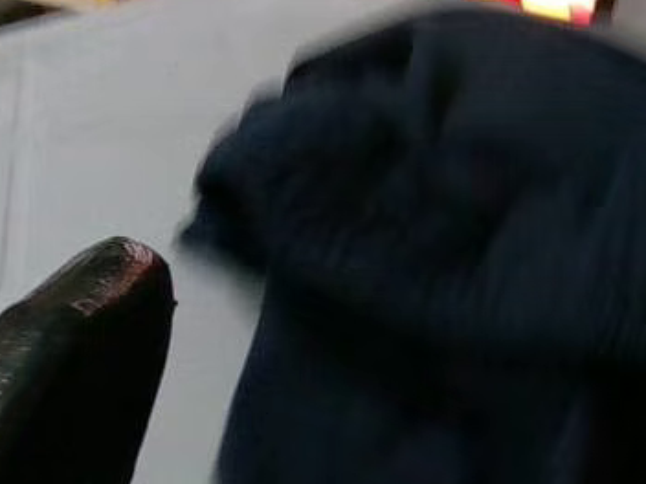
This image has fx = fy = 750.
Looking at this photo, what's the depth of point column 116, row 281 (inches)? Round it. 3
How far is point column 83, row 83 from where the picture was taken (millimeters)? 339
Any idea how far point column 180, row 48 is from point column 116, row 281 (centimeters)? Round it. 33
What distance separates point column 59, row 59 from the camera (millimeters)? 357
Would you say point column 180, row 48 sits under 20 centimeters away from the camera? no
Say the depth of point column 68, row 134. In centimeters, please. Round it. 30
